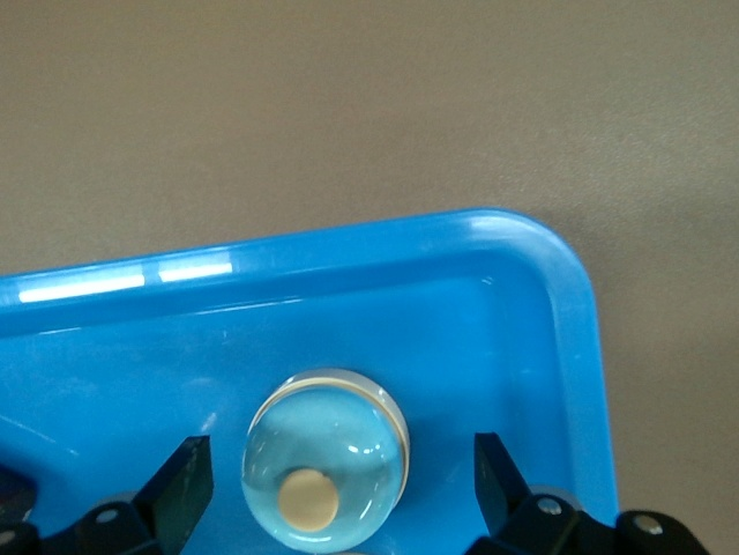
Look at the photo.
Query: The cream button near (308, 501) or the spot at pixel (104, 429): which one is nearer the camera? Answer in a sentence.
Result: Comparing how far the cream button near (308, 501) and the spot at pixel (104, 429) are from the camera, the nearer is the cream button near (308, 501).
Query: The spot at pixel (114, 480) or the spot at pixel (179, 294): which one is nearer the camera? Answer in a sentence.
Result: Comparing how far the spot at pixel (114, 480) and the spot at pixel (179, 294) are from the camera, the nearer is the spot at pixel (179, 294).
Query: The spot at pixel (613, 537) or the spot at pixel (624, 342): which one is nearer the camera? Answer in a sentence.
Result: Comparing how far the spot at pixel (613, 537) and the spot at pixel (624, 342) are from the camera, the nearer is the spot at pixel (613, 537).
Query: what depth is the spot at pixel (343, 220) at
Report lengths in inches. Answer in a sentence.
Result: The depth at the spot at pixel (343, 220) is 7.1 inches.
Query: Can you estimate how far the cream button near (308, 501) is from the spot at pixel (343, 220) in inches? Answer in a sentence.
Result: As the crow flies, the spot at pixel (343, 220) to the cream button near (308, 501) is 4.0 inches.
